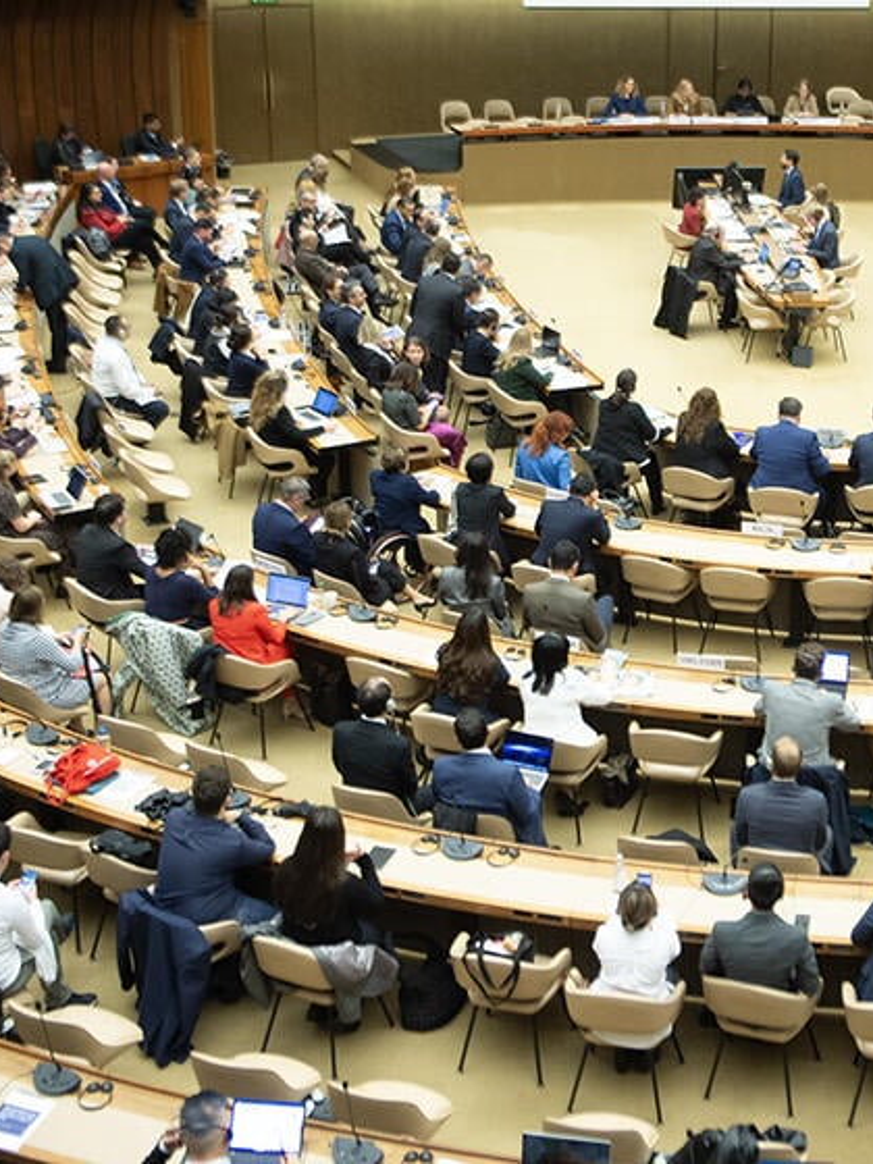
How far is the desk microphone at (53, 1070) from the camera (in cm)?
720.7
